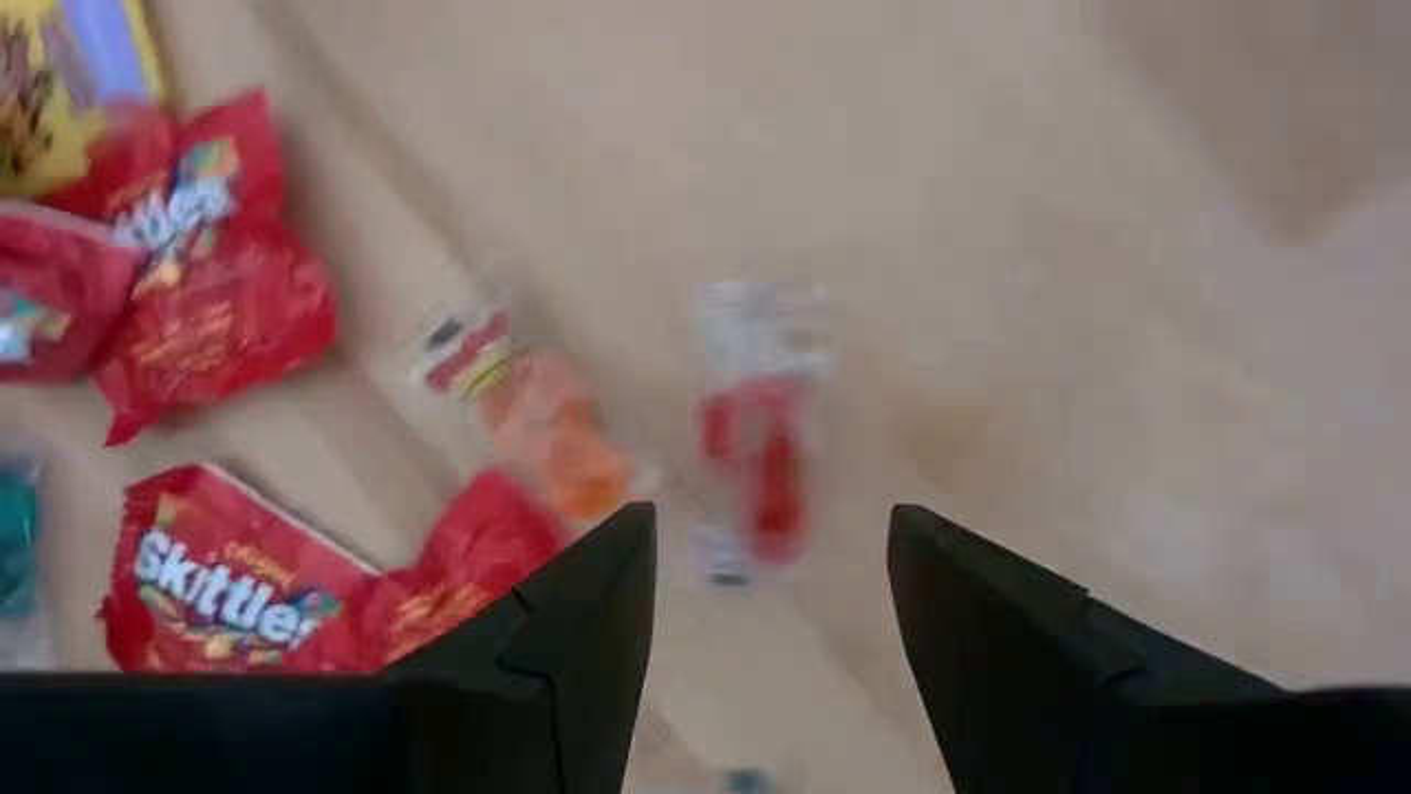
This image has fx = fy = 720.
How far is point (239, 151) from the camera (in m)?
0.177
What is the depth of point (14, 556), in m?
0.203
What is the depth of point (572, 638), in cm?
6.4
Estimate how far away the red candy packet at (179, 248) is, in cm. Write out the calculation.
True size ≈ 7.4 cm
Edge pixels: (135, 120), (229, 393)
Size in the image = √((229 − 135)² + (393 − 120)²) = 289 px
Depth = focal length × true size / size in the image = 720 × 7.4 / 289 = 18.4 cm
